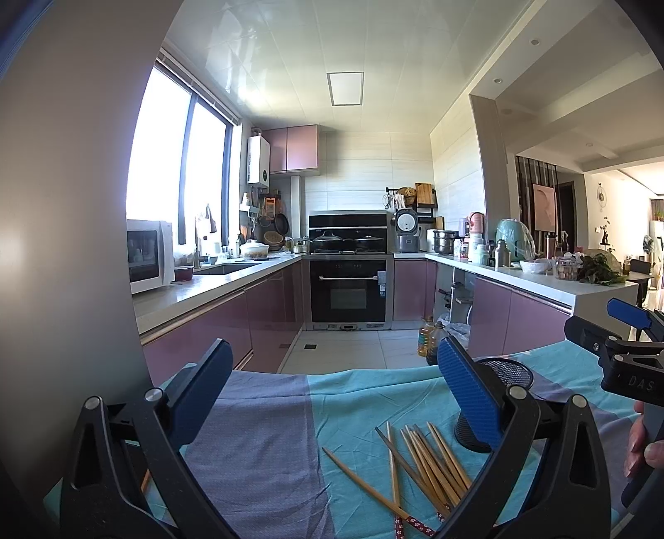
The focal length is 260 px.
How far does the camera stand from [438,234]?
215.2 cm

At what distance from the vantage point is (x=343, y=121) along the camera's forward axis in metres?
2.478

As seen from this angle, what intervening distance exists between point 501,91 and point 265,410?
240.7cm

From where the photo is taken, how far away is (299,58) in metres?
1.346

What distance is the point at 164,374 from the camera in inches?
20.04

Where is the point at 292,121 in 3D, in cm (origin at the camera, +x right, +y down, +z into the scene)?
(-45.4, -159.0, 241.4)

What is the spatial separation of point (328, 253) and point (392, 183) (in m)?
1.193

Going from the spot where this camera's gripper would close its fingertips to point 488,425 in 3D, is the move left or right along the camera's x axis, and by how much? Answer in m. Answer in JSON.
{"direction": "right", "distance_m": 0.049}

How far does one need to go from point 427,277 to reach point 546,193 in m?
2.487

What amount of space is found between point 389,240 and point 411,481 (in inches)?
103.74

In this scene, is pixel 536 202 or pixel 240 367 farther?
pixel 536 202

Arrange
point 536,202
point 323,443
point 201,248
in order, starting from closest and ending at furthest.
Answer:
point 323,443
point 201,248
point 536,202

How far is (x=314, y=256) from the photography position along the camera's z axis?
2431 millimetres

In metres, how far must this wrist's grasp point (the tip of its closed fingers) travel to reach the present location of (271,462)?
0.212

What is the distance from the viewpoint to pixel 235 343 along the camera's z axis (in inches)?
38.52

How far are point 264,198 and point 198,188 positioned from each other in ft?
3.284

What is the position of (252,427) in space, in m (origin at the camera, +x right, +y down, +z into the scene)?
(-0.106, 0.206, 0.272)

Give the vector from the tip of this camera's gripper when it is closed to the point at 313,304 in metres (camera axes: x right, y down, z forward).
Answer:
(-0.199, 0.323, 2.351)

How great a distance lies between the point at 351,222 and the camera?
2754mm

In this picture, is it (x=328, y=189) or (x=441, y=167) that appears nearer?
(x=441, y=167)

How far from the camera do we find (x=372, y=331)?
246.7 cm

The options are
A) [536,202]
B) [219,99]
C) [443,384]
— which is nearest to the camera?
[443,384]

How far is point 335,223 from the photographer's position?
276.9 cm

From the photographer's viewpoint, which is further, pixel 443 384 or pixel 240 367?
pixel 240 367

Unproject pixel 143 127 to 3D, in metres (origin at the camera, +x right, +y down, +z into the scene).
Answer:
(-1.094, -0.812, 0.988)

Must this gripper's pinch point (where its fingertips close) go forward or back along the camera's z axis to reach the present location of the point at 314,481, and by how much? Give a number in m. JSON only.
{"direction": "forward", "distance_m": 0.063}

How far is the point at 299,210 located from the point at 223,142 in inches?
45.43
